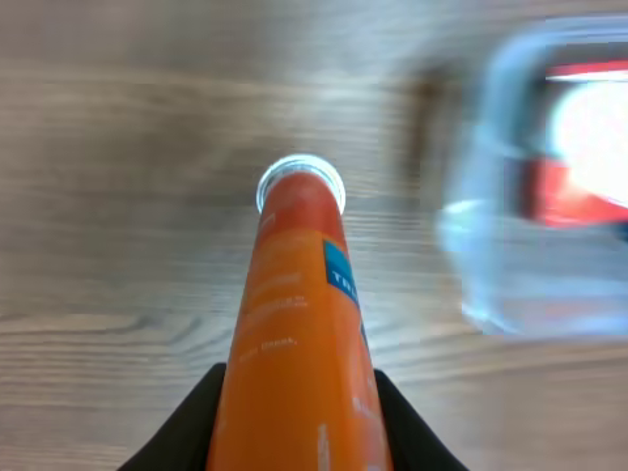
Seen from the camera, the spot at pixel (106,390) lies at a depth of 30.9 cm.
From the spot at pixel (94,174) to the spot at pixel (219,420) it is 23.1 cm.
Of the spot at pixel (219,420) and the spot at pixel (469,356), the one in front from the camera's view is the spot at pixel (219,420).
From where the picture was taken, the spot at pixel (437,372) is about 32.3 cm away.
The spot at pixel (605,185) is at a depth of 24.2 cm.
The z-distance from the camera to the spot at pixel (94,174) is 25.4 cm.
